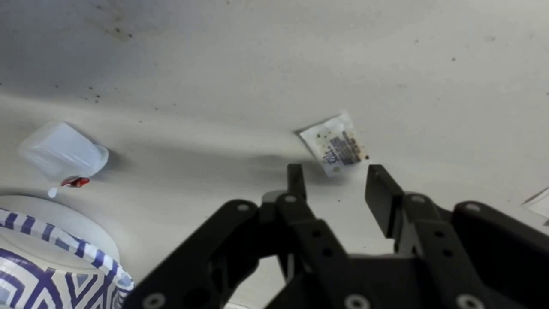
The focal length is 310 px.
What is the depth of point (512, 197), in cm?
18.7
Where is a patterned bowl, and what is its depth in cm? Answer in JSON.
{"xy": [56, 261], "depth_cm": 27.5}
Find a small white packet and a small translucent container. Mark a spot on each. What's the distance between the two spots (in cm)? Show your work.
Small white packet: at (332, 143), depth: about 17.0 cm
Small translucent container: at (64, 150), depth: about 16.7 cm
Gap across the image: about 14.3 cm
Depth gap = 17.0 - 16.7 = 0.3 cm
Total distance = sqrt(gap across the image^2 + depth gap^2) = sqrt(14.3^2 + 0.3^2) = 14.3 cm
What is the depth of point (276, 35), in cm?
13.4
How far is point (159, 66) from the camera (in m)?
0.149
